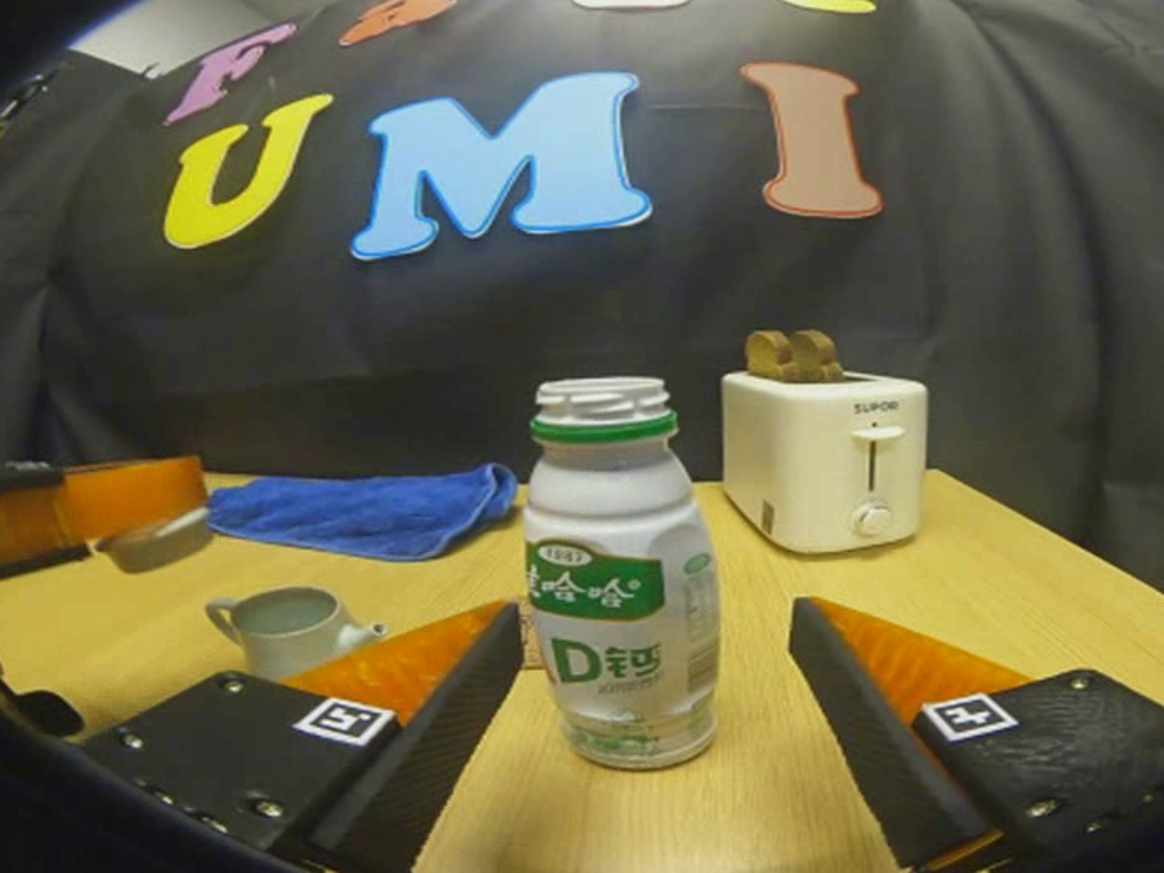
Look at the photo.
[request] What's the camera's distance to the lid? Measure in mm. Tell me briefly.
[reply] The lid appears at a camera distance of 138 mm.
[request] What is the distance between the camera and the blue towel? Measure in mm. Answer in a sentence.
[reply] The blue towel appears at a camera distance of 477 mm.
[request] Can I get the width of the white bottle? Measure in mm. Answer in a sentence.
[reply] A gripper closing on the white bottle needs an opening of about 56 mm.
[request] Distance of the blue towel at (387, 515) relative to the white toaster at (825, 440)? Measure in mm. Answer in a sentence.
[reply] The straight-line distance between the white toaster at (825, 440) and the blue towel at (387, 515) is 382 mm.
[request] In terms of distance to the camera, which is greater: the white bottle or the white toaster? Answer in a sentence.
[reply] Of the white bottle and the white toaster, the one sitting further away is the white toaster.
